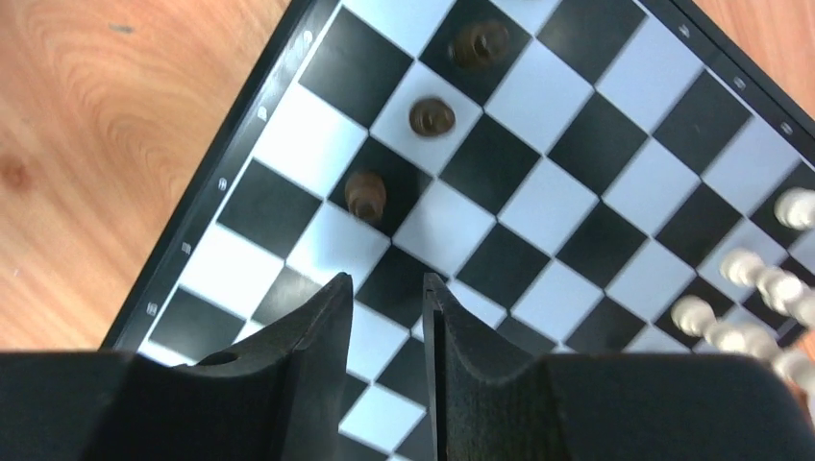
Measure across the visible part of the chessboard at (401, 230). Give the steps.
Actual size ≈ 27.6 cm
Edges: (164, 230), (800, 230)
Size in the image = 800 − 164 = 636 px
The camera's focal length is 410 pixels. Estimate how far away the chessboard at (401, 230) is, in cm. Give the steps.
Distance from the camera = focal length × actual size / size in the image = 410 × 27.6 / 636 = 17.8 cm
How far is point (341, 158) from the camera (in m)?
0.159
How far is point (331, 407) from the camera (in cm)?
10.5
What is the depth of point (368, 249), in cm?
17.1
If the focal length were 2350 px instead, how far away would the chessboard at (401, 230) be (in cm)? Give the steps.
Distance from the camera = focal length × actual size / size in the image = 2350 × 27.6 / 636 = 102.0 cm
